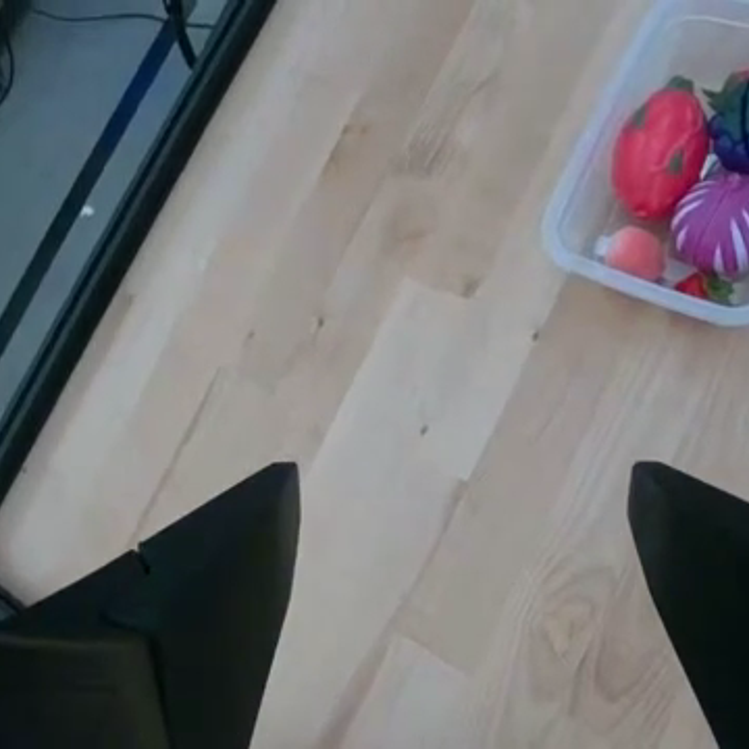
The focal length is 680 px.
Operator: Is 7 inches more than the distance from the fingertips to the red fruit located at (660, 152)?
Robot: nope
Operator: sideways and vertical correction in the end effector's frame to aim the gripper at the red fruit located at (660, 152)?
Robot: right by 4.6 inches and up by 1.9 inches
